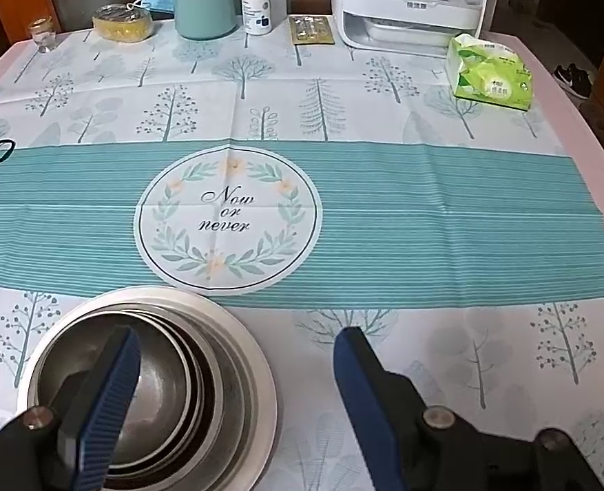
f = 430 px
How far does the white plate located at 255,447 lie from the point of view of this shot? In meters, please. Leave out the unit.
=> 0.293
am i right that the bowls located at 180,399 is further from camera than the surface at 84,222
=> No
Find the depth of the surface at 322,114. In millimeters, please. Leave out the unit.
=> 544
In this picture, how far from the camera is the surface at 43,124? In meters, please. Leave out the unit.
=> 0.527
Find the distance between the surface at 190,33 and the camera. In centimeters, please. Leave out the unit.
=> 65.3
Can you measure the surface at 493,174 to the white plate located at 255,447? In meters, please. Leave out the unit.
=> 0.420
